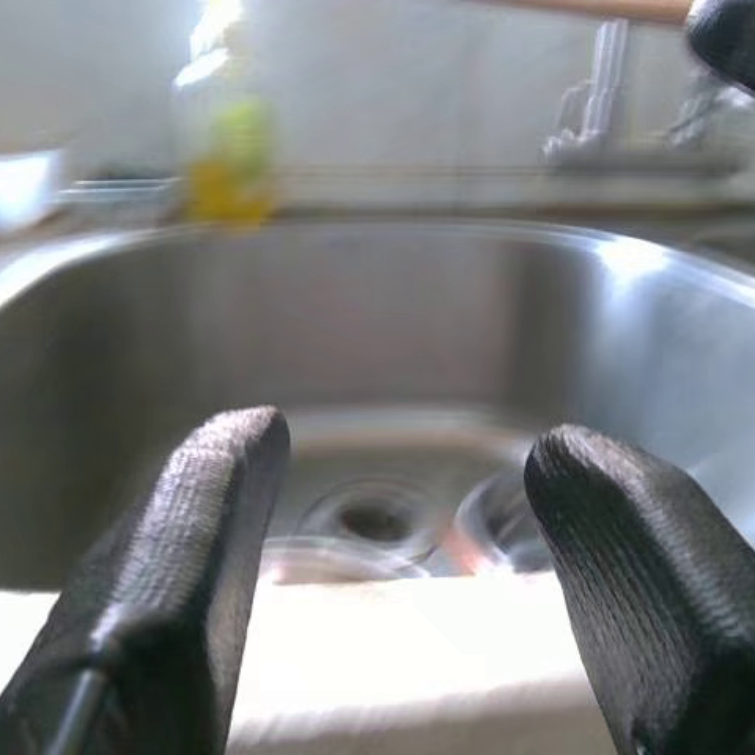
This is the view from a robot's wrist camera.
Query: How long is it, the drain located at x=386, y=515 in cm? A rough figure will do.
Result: approximately 10 cm
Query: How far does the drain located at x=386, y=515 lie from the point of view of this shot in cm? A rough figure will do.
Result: approximately 52 cm
